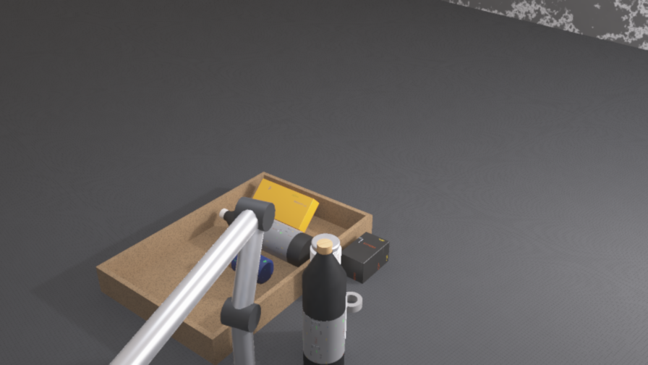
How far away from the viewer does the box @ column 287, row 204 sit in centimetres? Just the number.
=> 177
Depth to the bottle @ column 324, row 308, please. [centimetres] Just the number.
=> 120
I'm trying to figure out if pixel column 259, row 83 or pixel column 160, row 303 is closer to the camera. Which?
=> pixel column 160, row 303
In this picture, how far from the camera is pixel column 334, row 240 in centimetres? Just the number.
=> 147
